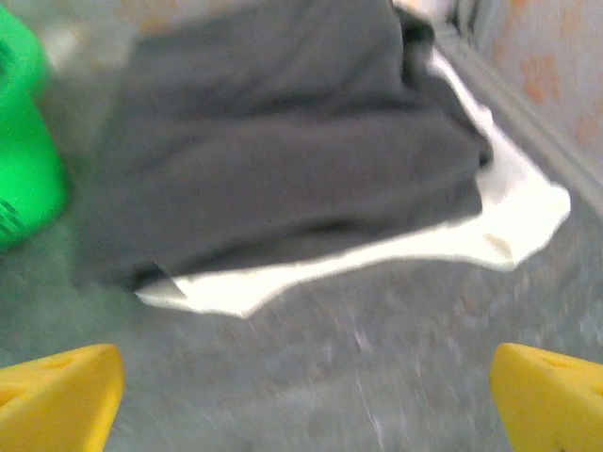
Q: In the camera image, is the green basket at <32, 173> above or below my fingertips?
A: above
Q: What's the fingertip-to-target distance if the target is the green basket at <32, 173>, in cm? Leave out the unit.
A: 21.7
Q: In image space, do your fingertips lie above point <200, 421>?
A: yes
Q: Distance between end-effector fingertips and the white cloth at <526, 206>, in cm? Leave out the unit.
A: 17.5
